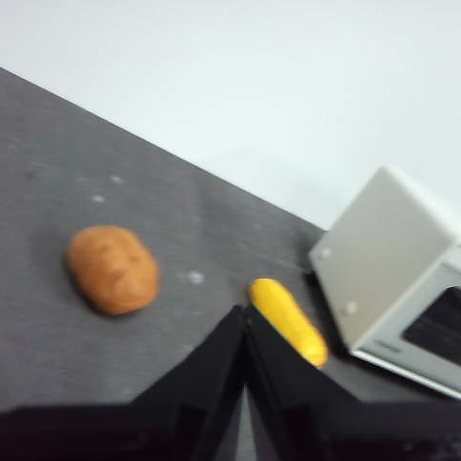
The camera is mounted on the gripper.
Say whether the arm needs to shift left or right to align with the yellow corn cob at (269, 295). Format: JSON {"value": "right"}
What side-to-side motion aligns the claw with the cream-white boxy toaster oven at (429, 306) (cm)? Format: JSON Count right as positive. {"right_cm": 20.3}
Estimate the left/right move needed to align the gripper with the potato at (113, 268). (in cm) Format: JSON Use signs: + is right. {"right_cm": -10.6}
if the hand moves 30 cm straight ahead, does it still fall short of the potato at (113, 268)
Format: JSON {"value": false}
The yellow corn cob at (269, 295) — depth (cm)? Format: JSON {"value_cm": 49.6}
